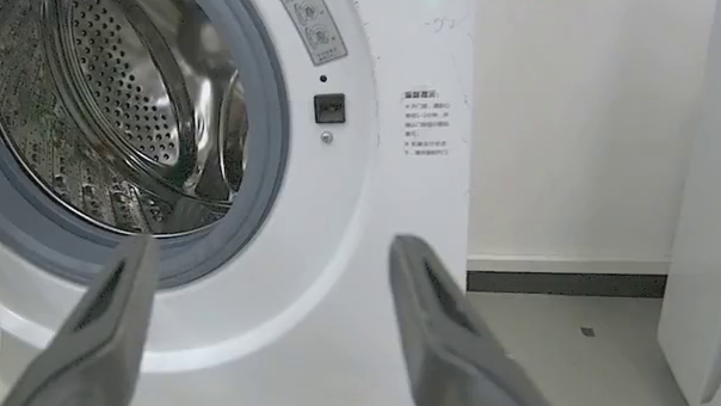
What is the true 3D distance from pixel (447, 56) to pixel (44, 244)?
Options: 710 mm | 397 mm | 222 mm | 1270 mm
Answer:
397 mm
What is the true 3D distance from pixel (160, 87) to pixel (583, 245)?
Options: 2787 mm | 706 mm | 1763 mm | 1116 mm
Answer:
706 mm
What is the true 3D distance from pixel (560, 317) to pixel (469, 135)?
Options: 1292 mm | 676 mm
Answer:
676 mm
Pixel (160, 87) or pixel (44, 244): which one is nearer the camera?
Options: pixel (160, 87) | pixel (44, 244)
Answer:
pixel (44, 244)
I'd like the distance from the camera to pixel (447, 56).
Options: 392 mm | 113 mm | 259 mm | 172 mm
Answer:
392 mm
